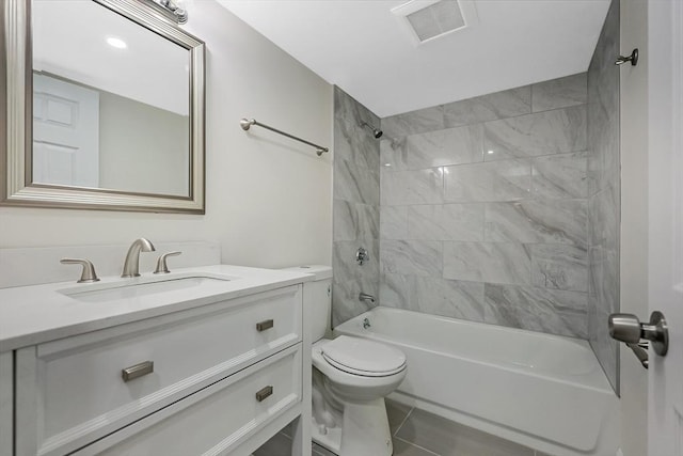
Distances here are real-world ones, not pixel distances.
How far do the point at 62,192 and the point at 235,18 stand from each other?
1227 millimetres

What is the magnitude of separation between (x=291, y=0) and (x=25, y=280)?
1576 millimetres

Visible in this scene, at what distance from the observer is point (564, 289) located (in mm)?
2074

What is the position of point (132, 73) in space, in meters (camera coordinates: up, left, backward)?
(0.62, 0.84, -1.13)

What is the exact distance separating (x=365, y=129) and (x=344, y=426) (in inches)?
90.5

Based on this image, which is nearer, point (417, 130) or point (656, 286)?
point (656, 286)

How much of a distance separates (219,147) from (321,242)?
1.01m

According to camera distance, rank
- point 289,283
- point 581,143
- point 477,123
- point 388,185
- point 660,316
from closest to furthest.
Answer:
1. point 660,316
2. point 289,283
3. point 581,143
4. point 477,123
5. point 388,185

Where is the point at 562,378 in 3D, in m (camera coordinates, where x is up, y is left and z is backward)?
(-0.79, -1.17, -1.49)

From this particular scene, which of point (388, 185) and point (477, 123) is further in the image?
point (388, 185)

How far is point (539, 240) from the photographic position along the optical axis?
2.16 metres

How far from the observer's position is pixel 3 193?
2.74 ft

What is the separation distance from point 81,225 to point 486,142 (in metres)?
2.62

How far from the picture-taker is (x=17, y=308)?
24.0 inches

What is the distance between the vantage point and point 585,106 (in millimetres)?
2020

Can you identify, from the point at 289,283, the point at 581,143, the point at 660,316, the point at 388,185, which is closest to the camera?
the point at 660,316

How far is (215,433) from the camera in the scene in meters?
0.79

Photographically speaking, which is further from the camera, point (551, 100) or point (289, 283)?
point (551, 100)

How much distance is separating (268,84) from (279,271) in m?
1.22

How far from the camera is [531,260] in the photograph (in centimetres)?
219

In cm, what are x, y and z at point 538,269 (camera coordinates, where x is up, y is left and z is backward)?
(-32, -150, -216)

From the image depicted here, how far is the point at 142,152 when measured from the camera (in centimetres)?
116

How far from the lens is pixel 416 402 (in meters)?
1.87
